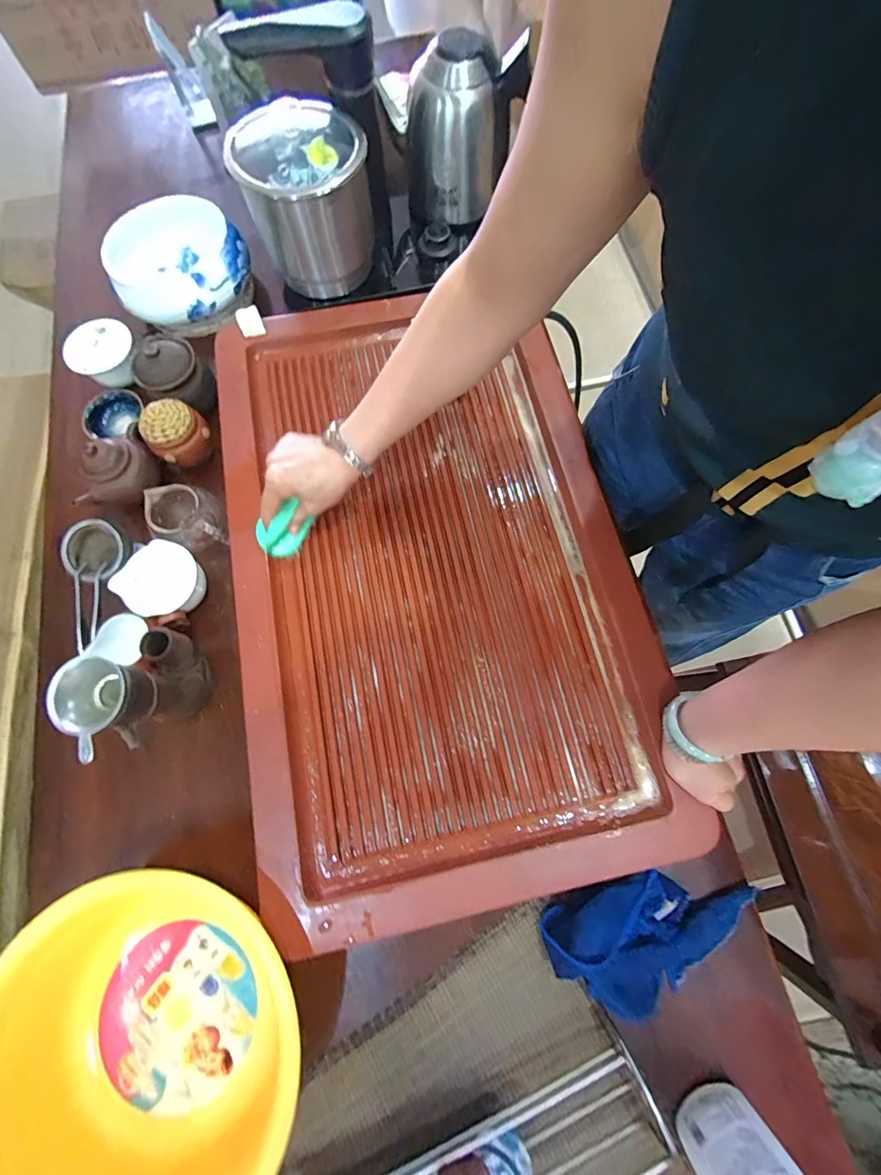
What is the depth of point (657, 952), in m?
0.401
